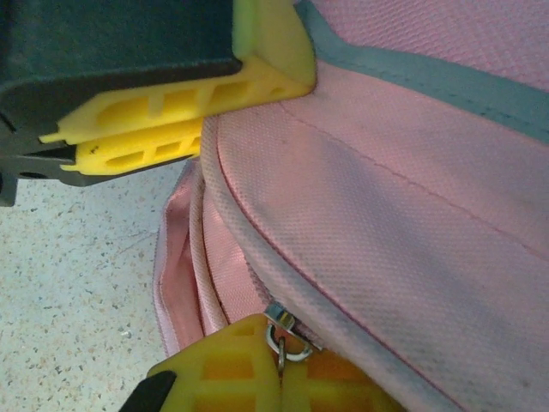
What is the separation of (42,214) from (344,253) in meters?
0.271

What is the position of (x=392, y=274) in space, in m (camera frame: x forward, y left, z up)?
(0.064, -0.022, -0.012)

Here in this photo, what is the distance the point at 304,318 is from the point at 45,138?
6.0cm

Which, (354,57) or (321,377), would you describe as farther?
(354,57)

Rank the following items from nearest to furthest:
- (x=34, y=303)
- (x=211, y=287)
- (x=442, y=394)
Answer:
1. (x=442, y=394)
2. (x=211, y=287)
3. (x=34, y=303)

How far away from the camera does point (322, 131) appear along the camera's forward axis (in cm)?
8.7

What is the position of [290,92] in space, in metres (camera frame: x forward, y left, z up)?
(0.085, -0.004, 0.030)

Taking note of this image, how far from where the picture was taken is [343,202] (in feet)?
0.243

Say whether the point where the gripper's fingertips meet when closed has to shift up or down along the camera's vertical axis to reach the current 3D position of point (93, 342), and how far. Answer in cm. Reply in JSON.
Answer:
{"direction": "down", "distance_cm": 5.4}

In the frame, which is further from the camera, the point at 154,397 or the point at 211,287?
the point at 211,287

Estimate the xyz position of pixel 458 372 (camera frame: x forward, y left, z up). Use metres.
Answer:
(0.056, -0.031, -0.027)

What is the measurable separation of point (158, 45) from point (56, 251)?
24.4 cm

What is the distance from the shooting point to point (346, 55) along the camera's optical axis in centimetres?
9.0

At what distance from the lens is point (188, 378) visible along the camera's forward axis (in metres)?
0.061

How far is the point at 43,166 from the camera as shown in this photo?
74mm

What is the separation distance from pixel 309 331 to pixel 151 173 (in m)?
0.201

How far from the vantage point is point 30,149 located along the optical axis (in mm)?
62

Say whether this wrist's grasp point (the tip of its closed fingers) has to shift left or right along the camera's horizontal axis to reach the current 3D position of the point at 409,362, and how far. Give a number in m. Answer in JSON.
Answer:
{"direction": "right", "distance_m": 0.022}

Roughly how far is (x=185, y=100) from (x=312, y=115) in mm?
34

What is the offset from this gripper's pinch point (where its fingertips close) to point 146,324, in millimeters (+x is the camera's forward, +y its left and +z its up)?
(122, 85, -40)

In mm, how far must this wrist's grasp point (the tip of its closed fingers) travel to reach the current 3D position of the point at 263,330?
14

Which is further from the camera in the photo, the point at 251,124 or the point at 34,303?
the point at 34,303

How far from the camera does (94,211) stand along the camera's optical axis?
0.246 m

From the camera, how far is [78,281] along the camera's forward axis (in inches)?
9.26

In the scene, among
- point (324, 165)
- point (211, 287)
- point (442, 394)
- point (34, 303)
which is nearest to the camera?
point (442, 394)

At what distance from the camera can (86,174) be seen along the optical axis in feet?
0.271
